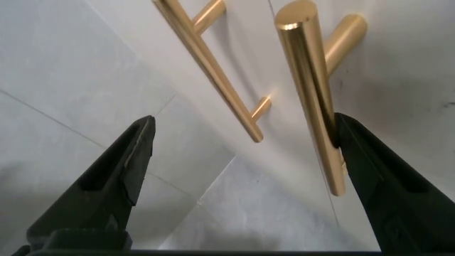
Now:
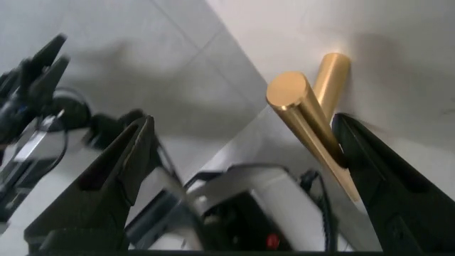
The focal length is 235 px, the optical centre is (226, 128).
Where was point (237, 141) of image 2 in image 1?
[177, 236]
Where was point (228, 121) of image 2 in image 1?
[163, 218]
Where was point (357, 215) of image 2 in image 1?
out of view
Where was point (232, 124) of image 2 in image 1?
[168, 220]
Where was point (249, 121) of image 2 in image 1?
[188, 212]
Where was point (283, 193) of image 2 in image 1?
out of view
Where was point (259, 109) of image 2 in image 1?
[196, 197]
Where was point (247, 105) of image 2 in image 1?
[182, 197]
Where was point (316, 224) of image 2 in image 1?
out of view
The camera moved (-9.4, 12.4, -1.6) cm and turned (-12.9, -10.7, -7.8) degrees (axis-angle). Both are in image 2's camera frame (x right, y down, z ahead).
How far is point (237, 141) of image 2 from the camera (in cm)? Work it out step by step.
In image 1: (177, 236)
Lens distortion: small
Corrected for the turn = (177, 236) rotated by (12.9, 10.7, 7.8) degrees = (214, 171)
Disparity in y = 171 - 141 = 30 px
Pixels from centre = 171 - 128 = 43 px
Depth = (focal length * move down - pixels from centre * move ahead) / disparity = (235 * 12.4 - 43 * (-1.6)) / 30 = (2914 - (-68.8)) / 30 = 2982.8 / 30 = 99.4 cm
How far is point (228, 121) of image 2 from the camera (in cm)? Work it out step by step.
In image 1: (163, 218)
Lens distortion: small
Corrected for the turn = (163, 218) rotated by (12.9, 10.7, 7.8) degrees = (203, 154)
Disparity in y = 154 - 121 = 33 px
Pixels from centre = 154 - 128 = 26 px
Depth = (focal length * move down - pixels from centre * move ahead) / disparity = (235 * 12.4 - 26 * (-1.6)) / 33 = (2914 - (-41.6)) / 33 = 2955.6 / 33 = 89.6 cm
